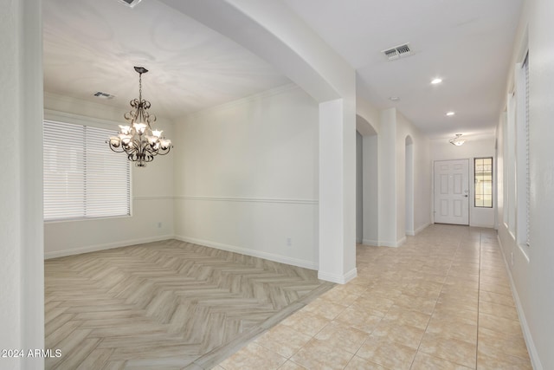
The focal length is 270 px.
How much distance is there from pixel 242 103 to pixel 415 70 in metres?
2.82

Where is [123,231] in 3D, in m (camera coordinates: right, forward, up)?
(-3.17, 5.58, -0.97)

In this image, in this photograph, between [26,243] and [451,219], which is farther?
[451,219]

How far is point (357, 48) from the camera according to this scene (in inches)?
122

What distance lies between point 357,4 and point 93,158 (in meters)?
5.27

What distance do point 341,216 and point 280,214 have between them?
133 centimetres

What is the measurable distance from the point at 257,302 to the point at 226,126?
3473 millimetres

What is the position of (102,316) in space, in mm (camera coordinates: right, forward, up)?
(-1671, 2588, -1260)

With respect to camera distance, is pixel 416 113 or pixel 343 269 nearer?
pixel 343 269

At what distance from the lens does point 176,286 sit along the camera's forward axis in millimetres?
3371

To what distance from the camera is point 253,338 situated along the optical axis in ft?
7.15

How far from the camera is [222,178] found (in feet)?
17.5

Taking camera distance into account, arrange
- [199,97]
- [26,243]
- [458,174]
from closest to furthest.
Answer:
[26,243], [199,97], [458,174]

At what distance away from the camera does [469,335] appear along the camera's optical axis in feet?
7.16

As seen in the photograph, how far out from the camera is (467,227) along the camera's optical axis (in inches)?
312

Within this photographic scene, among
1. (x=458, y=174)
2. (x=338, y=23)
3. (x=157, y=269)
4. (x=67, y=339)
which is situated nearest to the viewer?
(x=67, y=339)

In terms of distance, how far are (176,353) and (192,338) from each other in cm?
21

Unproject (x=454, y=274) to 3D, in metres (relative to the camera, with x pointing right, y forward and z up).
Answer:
(2.45, 3.72, -1.23)

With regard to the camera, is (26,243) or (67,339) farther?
(67,339)

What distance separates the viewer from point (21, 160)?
95cm

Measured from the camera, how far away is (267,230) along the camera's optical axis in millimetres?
4598

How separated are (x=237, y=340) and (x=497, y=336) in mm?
2085

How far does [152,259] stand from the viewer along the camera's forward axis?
15.1ft
